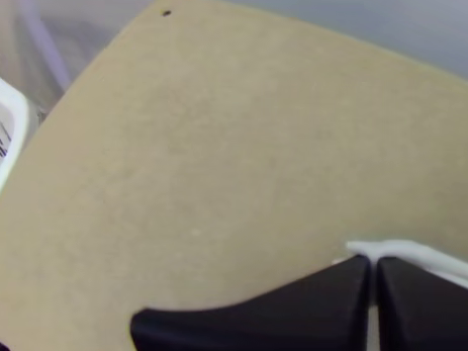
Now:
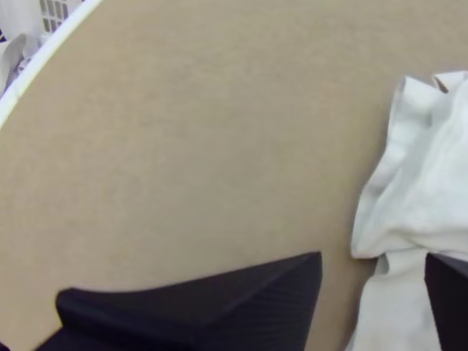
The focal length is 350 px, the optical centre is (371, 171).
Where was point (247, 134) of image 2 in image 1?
out of view
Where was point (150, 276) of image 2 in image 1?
out of view
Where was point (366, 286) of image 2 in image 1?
out of view
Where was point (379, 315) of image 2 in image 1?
out of view
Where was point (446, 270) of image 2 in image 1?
on the gripper
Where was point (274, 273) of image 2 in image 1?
on the gripper
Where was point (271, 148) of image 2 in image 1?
out of view
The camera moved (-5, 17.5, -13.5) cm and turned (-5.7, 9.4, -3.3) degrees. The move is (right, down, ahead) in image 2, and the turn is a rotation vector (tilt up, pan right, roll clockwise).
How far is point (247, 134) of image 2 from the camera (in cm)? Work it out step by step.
Same point in image 1: out of view, so can't triangulate
Estimated depth ≈ 18.7 cm
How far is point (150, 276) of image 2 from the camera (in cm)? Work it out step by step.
Same point in image 1: out of view, so can't triangulate
Estimated depth ≈ 14.0 cm
